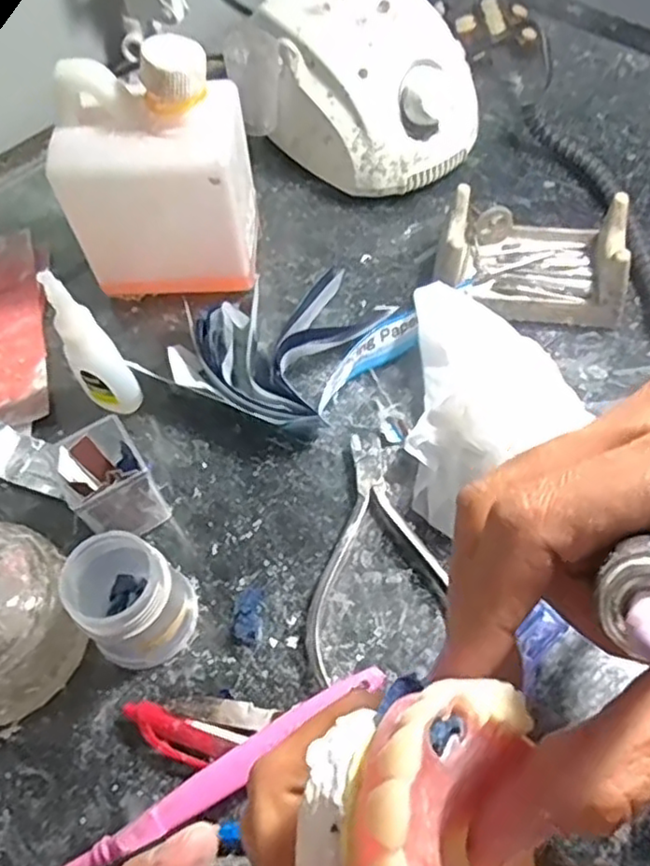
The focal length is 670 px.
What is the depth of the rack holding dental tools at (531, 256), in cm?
36.1
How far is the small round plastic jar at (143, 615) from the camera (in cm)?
27.4
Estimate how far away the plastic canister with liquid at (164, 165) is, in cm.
35.1
